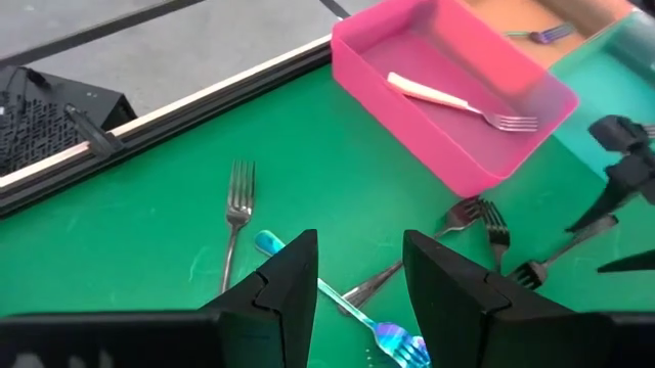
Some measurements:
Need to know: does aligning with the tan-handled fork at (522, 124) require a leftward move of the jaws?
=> no
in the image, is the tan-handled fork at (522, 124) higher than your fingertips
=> yes
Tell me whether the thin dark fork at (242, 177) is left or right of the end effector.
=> left
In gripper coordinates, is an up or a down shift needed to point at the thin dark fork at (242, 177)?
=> down
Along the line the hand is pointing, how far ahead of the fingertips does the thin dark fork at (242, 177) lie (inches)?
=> approx. 9.0in
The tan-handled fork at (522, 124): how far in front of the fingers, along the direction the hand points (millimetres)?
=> approx. 341mm
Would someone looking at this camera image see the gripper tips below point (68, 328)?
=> no
